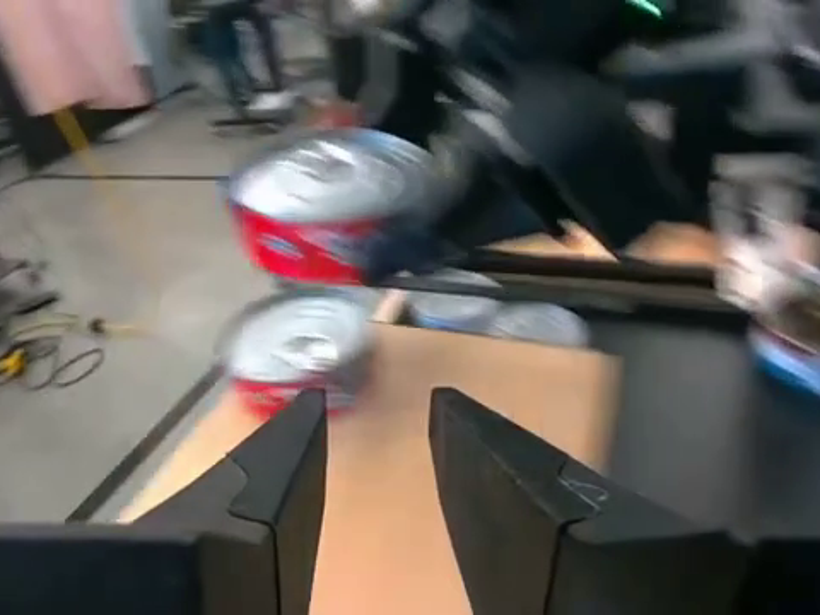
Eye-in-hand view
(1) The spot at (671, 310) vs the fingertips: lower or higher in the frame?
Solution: Higher
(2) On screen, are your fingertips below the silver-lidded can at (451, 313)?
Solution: Yes
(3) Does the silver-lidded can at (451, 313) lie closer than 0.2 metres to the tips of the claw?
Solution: No
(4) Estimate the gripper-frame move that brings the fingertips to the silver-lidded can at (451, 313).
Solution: Right: 0.108 metres, down: 0.131 metres and forward: 0.415 metres
